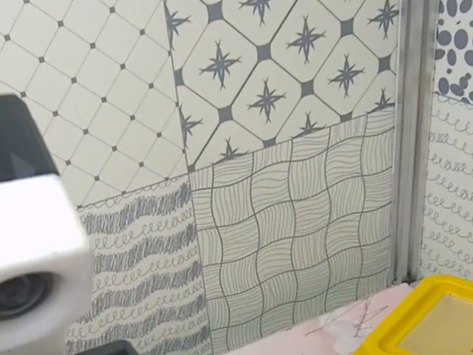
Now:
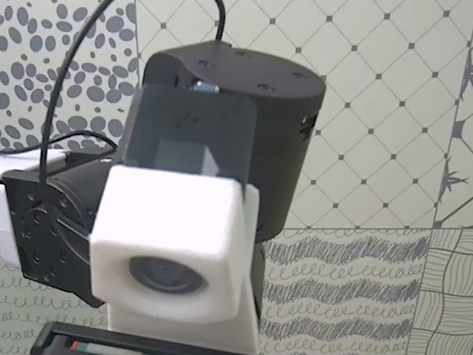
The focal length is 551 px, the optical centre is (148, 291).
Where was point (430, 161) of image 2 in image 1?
[165, 112]
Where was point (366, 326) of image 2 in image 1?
[163, 280]
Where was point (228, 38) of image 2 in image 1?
out of view
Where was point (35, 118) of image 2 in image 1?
out of view
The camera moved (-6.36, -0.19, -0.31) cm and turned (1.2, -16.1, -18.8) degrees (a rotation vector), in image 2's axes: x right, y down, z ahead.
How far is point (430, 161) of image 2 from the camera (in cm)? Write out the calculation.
Same point in image 1: (165, 112)
Lens distortion: small, but non-square pixels can throw off triangulation
Estimated depth ≈ 64.4 cm
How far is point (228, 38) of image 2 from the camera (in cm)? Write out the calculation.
Same point in image 1: out of view, so can't triangulate
Estimated depth ≈ 60.5 cm
